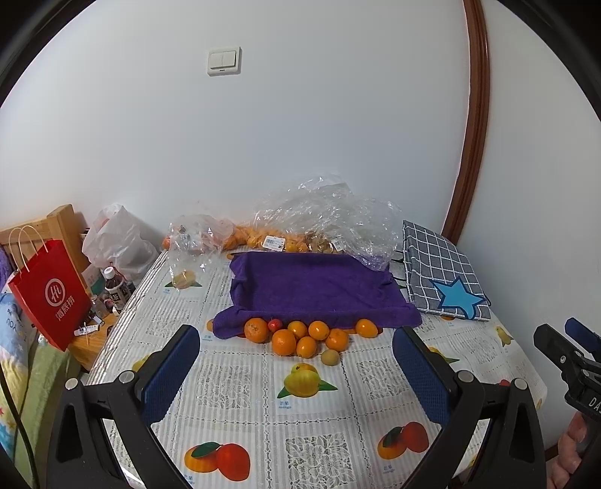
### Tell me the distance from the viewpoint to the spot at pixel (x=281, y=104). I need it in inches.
20.4

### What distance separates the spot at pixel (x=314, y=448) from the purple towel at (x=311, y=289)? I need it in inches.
12.9

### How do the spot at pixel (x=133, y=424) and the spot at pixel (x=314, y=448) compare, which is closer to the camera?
spot at pixel (x=133, y=424)

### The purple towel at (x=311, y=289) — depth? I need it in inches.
19.5

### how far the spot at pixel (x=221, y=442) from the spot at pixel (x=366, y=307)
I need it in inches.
14.4

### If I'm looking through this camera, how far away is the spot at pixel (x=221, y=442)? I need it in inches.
8.3

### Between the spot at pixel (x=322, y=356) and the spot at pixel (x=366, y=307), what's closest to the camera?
spot at pixel (x=322, y=356)

